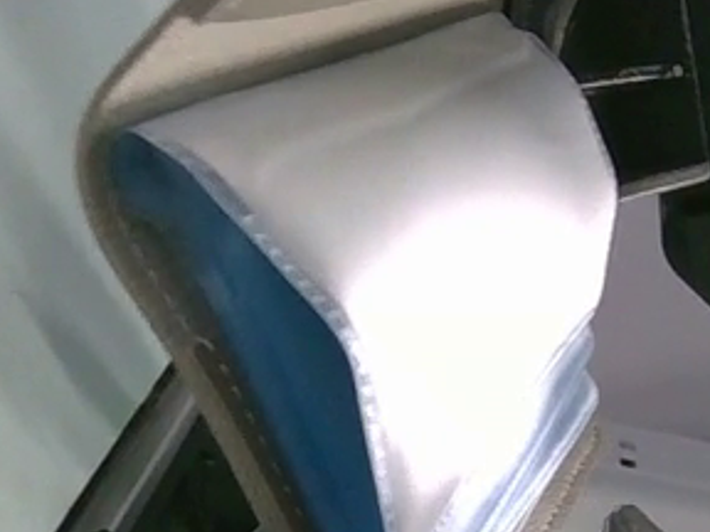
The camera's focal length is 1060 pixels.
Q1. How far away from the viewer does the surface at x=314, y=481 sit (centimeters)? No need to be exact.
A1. 11 centimeters

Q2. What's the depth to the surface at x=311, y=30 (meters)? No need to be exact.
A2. 0.13 meters

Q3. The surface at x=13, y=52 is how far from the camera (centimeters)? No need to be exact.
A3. 49 centimeters

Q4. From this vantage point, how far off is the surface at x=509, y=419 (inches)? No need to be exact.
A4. 6 inches

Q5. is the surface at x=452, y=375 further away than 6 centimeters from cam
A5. yes

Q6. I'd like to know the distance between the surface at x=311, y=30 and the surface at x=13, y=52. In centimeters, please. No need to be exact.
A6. 40 centimeters

